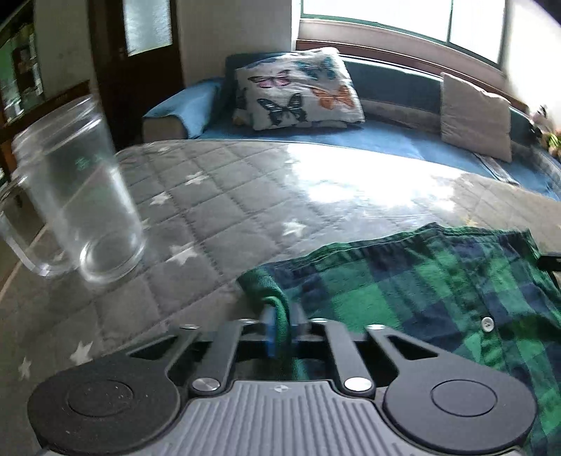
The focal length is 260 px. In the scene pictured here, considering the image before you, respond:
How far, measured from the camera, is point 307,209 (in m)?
0.266

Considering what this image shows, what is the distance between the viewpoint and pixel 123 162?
356 mm

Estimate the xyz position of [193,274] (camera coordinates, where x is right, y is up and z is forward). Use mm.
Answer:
(-74, -23, 208)

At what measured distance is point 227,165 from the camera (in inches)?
12.90

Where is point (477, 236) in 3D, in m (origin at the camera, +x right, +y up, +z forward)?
(0.215, 0.012, 0.230)

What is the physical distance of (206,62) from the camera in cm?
142.4

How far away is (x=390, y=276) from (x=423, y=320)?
0.148 ft

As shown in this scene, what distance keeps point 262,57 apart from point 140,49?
51.10 inches

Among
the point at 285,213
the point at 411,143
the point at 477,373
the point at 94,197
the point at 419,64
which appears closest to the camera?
the point at 477,373

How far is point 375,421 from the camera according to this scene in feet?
0.159

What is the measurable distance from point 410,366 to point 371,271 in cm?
14.2

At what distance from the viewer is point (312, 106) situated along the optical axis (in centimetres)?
117.2

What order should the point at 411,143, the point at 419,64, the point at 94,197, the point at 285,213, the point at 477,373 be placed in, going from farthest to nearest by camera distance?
the point at 419,64 > the point at 411,143 > the point at 285,213 > the point at 94,197 > the point at 477,373

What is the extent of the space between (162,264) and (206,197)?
99mm

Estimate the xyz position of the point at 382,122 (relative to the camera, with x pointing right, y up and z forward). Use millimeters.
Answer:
(607, 756, 1381)

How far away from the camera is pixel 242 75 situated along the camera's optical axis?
47.82 inches

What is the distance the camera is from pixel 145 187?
299 mm

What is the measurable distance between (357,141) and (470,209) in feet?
3.256

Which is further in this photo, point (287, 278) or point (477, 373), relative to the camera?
point (287, 278)

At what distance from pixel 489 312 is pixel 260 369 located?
0.649 ft

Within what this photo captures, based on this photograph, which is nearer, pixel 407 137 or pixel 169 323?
pixel 169 323

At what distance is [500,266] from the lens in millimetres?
206
